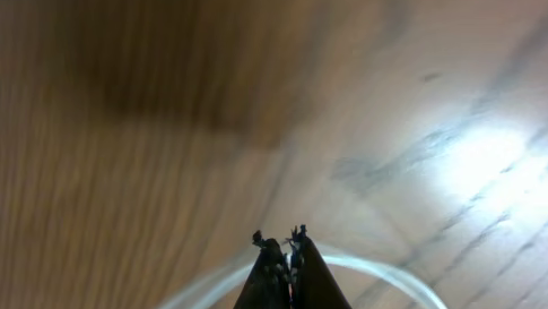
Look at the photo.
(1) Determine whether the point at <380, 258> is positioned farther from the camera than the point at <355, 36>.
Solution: Yes.
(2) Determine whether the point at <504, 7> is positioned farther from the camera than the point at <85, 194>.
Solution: No.
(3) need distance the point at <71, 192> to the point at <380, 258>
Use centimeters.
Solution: 12.5
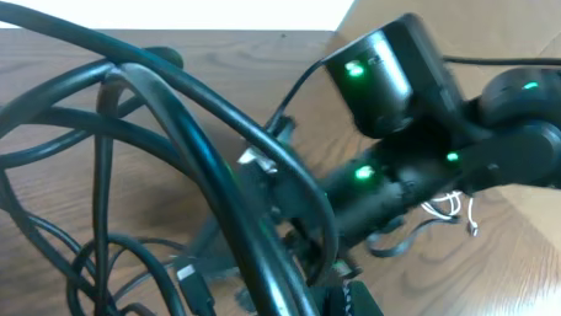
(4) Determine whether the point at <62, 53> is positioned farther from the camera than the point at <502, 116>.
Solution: Yes.
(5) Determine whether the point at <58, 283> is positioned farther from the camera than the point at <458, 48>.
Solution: No.
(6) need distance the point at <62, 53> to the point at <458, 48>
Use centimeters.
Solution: 75.1
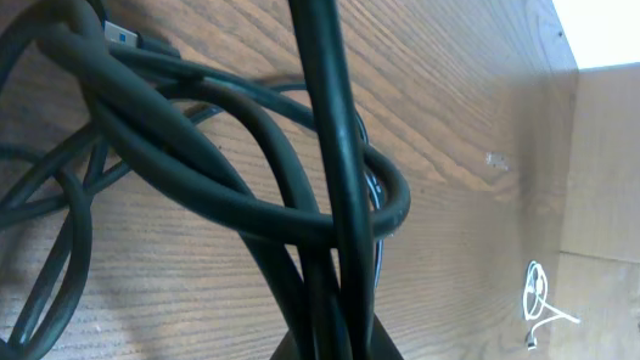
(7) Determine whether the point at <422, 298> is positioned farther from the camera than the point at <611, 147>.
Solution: No.
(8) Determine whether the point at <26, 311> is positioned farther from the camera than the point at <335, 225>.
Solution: Yes.
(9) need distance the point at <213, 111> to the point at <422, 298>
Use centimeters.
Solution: 25.8
